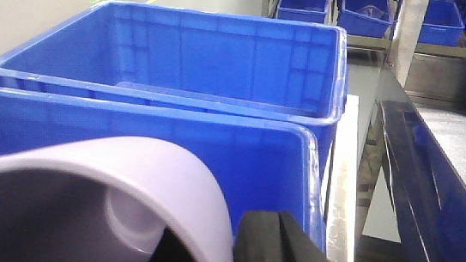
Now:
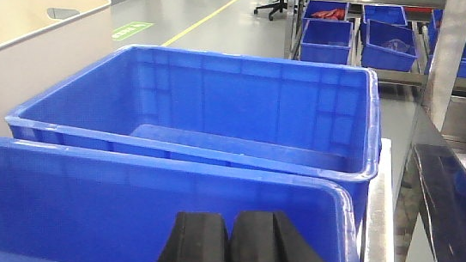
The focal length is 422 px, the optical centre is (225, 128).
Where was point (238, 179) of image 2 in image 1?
[214, 123]
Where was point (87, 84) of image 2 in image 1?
[65, 38]
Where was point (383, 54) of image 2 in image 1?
[358, 20]
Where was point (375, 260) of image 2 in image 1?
[339, 201]
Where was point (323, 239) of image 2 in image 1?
[291, 176]
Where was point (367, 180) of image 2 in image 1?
[332, 125]
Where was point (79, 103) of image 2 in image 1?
[58, 57]
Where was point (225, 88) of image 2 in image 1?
[202, 45]
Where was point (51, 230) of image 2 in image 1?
hidden
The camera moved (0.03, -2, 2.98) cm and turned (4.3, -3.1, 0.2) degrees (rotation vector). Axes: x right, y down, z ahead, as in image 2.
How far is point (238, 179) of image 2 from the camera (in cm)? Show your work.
Same point in image 1: (214, 123)
Lens distortion: small
With the camera's turn undone = (214, 123) rotated by (-4.3, 3.1, -0.2) degrees = (237, 155)
Shift in y = 155 - 179 = -24 px
Pixels from centre = 155 - 128 = 27 px
Depth = (focal length * move down - pixels from centre * move ahead) / shift = (422 * (-2) - 27 * 2.98) / (-24) = (-844 - 80.46) / (-24) = -924.46 / (-24) = 38.5 cm
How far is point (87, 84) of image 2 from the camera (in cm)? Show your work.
Same point in image 1: (65, 38)
Lens distortion: small
With the camera's turn undone = (65, 38) rotated by (-4.3, 3.1, -0.2) degrees = (92, 73)
Shift in y = 73 - 84 = -11 px
Pixels from centre = 73 - 128 = -55 px
Depth = (focal length * move down - pixels from centre * move ahead) / shift = (422 * (-2) - (-55) * 2.98) / (-11) = (-844 - (-163.9)) / (-11) = -680.1 / (-11) = 61.8 cm
